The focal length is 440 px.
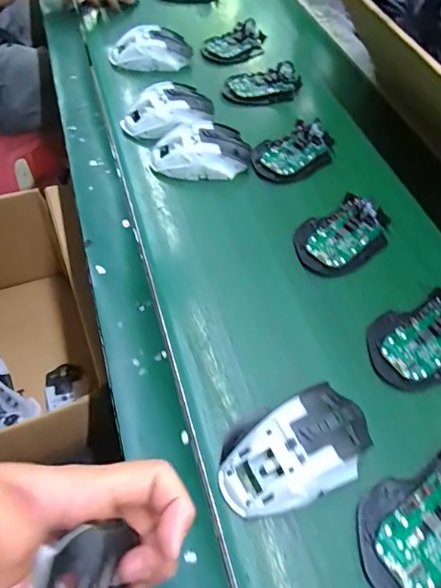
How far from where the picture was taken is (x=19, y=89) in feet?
2.965

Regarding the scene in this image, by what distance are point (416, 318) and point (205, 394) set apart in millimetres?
204

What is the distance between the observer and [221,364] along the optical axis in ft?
1.236

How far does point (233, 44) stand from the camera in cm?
69.6

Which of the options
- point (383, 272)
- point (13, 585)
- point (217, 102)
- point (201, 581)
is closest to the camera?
point (13, 585)

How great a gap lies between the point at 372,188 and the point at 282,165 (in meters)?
0.202

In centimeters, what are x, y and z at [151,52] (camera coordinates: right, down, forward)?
(-9.7, -33.7, 61.8)

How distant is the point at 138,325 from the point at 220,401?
0.097m

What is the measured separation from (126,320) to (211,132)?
24.6 cm

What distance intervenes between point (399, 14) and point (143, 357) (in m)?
0.511

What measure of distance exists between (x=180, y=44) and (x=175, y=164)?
0.256 meters

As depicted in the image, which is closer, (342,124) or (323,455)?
(323,455)

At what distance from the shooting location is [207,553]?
11.52 inches

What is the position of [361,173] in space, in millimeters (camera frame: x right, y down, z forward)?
(205, -175, 643)

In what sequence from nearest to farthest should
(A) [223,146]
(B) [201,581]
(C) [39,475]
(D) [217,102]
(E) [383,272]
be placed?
1. (C) [39,475]
2. (B) [201,581]
3. (A) [223,146]
4. (D) [217,102]
5. (E) [383,272]

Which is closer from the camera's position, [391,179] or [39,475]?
[39,475]

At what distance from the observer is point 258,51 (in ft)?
2.271

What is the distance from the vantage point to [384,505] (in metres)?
0.317

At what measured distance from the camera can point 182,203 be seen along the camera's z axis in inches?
18.73

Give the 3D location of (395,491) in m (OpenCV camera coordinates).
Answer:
(0.128, 0.144, 0.322)

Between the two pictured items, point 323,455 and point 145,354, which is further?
point 145,354

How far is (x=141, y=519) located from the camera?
0.739ft

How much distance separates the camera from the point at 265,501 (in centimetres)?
29.9
